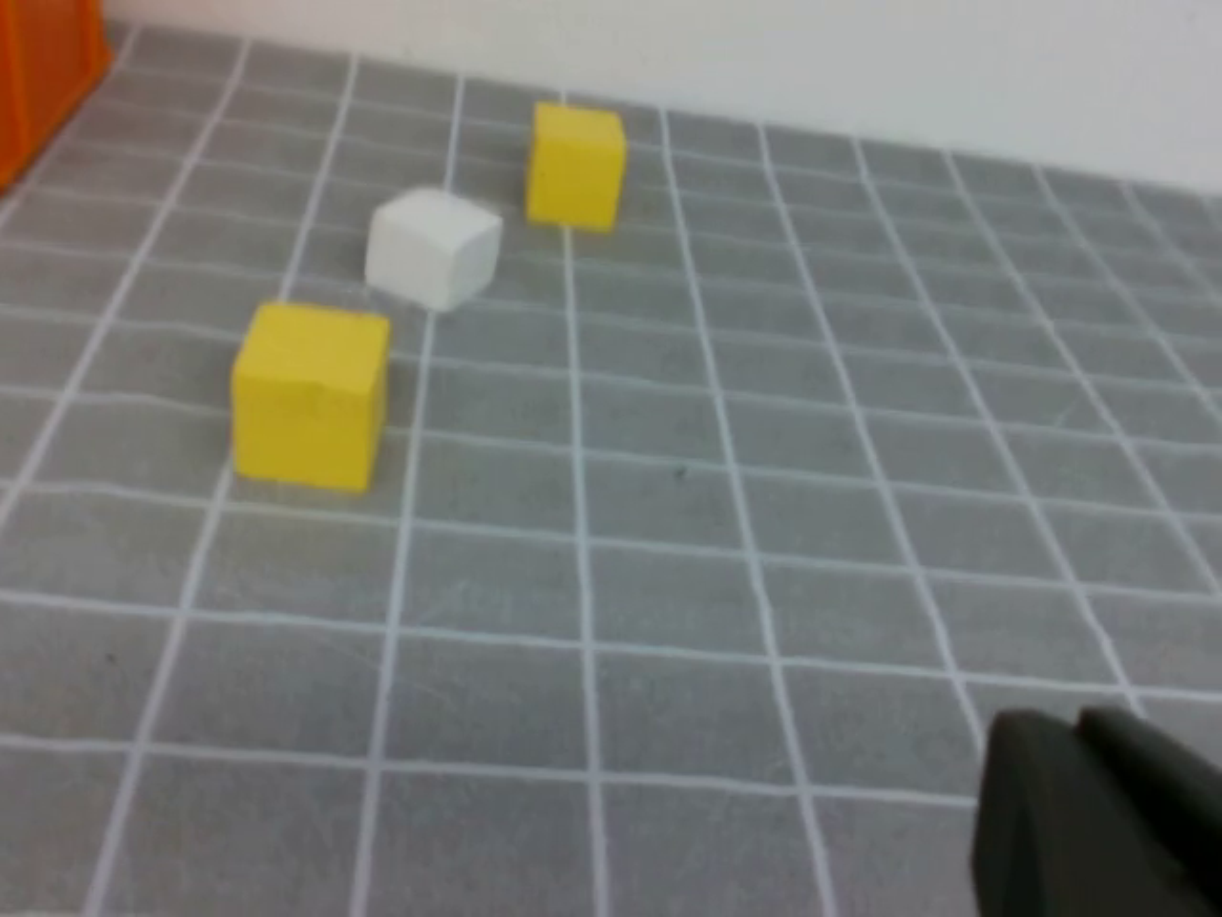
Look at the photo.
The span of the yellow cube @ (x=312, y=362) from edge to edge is 1.5 in.
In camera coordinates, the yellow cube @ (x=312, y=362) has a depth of 12.1 in.
